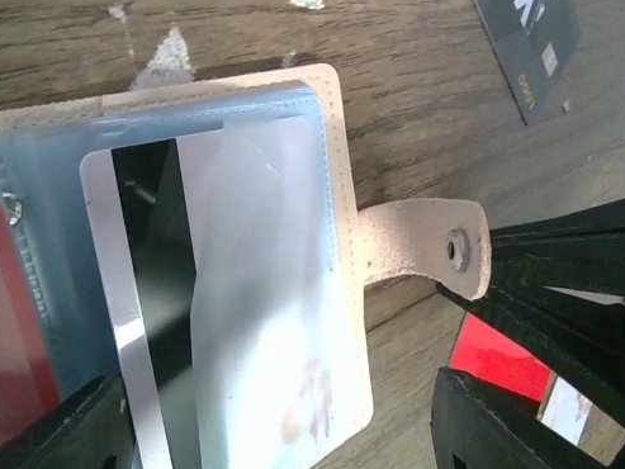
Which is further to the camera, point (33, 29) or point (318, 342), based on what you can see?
point (318, 342)

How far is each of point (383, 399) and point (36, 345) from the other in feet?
0.359

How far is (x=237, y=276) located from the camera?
103 mm

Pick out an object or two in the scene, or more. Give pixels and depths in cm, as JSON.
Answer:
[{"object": "open card holder", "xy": [341, 141], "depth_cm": 12.6}, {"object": "black-striped card", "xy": [142, 280], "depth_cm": 8.9}]

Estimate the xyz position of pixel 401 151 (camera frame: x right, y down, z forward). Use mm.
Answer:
(26, -25, 148)

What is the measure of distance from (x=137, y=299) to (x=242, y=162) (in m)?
0.034

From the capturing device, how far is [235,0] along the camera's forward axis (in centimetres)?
10.5

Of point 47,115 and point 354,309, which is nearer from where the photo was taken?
point 47,115

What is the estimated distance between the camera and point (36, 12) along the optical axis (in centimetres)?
8.1

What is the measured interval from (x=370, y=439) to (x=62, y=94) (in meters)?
0.132

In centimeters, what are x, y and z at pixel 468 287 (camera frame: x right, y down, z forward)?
(3.5, 1.2, 11.6)

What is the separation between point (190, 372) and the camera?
0.099 meters

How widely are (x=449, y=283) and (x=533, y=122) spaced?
10.6 cm

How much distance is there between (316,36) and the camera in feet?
0.397

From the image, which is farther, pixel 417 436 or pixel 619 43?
pixel 619 43

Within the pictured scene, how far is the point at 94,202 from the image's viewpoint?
0.081 metres

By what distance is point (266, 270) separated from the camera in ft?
0.355

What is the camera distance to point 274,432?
11.9 cm
